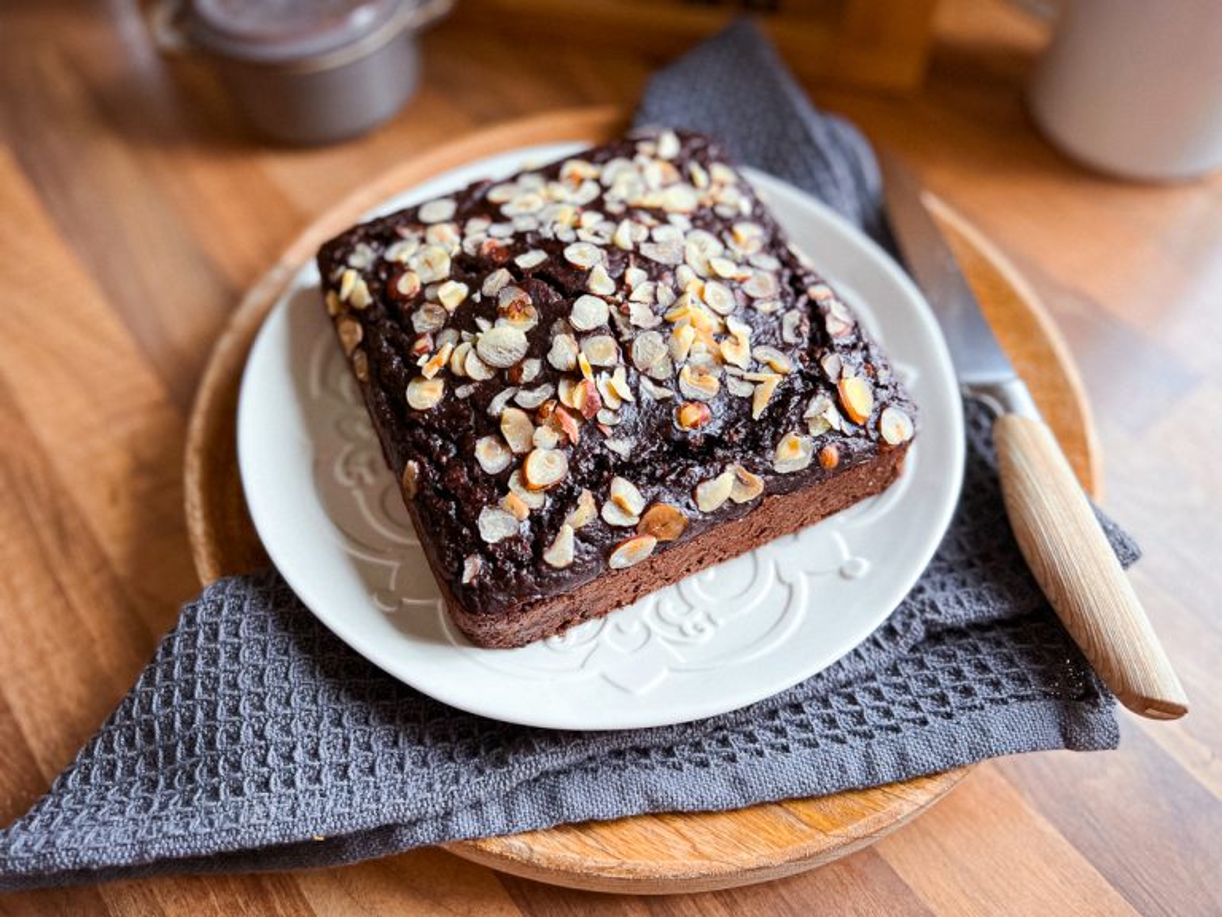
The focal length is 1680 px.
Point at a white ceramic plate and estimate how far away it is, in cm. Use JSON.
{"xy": [626, 647], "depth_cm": 48.2}
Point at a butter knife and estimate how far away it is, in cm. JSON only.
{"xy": [1039, 478], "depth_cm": 49.1}
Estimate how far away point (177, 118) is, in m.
0.65
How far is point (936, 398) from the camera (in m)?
0.52
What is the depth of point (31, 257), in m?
0.60
